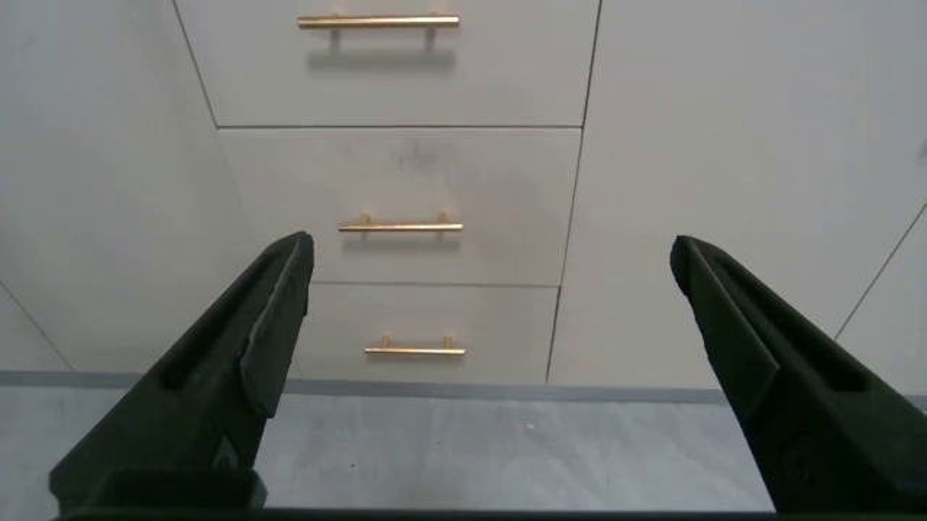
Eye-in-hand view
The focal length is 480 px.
### The drawers: how long?
15.9 in.

### Need depth of the drawers from the camera.
23.0 in.

